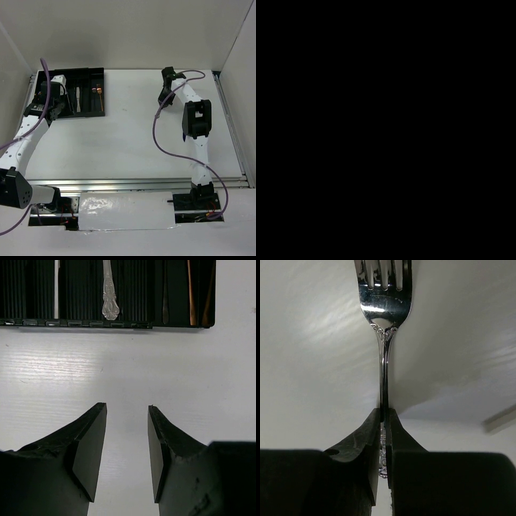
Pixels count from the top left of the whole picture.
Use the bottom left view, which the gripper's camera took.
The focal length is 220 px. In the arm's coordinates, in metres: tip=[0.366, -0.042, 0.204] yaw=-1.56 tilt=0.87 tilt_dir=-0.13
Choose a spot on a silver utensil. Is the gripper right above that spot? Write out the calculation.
Silver utensil: at (109, 299)
Where the gripper would land: (111, 392)
Gap right in the picture ~ -0.003 m
Gap up in the picture ~ 0.138 m
Picture right, in the arm's axes = (cos(yaw), sin(yaw)) = (cos(-1.56), sin(-1.56)) = (0.011, -1.000)
Picture up, in the arm's axes = (-sin(yaw), cos(yaw)) = (1.000, 0.011)
Move = gap right * picture right + gap up * picture up = -0.003 * (0.011, -1.000) + 0.138 * (1.000, 0.011) = (0.138, 0.005) m
Goal = tip + move = (0.366, -0.042) + (0.138, 0.005) = (0.504, -0.037) m
Length of the move = sqrt(0.138**2 + 0.005**2) = 0.138 m
Lined up (within 0.02 m)? 0.138 >= 0.02, so no
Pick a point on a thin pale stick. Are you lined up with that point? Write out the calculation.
Thin pale stick: at (56, 283)
Where the gripper would land: (111, 392)
Gap right in the picture ~ -0.078 m
Gap up in the picture ~ 0.158 m
Picture right, in the arm's axes = (cos(yaw), sin(yaw)) = (cos(-1.56), sin(-1.56)) = (0.011, -1.000)
Picture up, in the arm's axes = (-sin(yaw), cos(yaw)) = (1.000, 0.011)
Move = gap right * picture right + gap up * picture up = -0.078 * (0.011, -1.000) + 0.158 * (1.000, 0.011) = (0.157, 0.080) m
Goal = tip + move = (0.366, -0.042) + (0.157, 0.080) = (0.523, 0.038) m
Length of the move = sqrt(0.157**2 + 0.080**2) = 0.176 m
Lined up (within 0.02 m)? 0.176 >= 0.02, so no
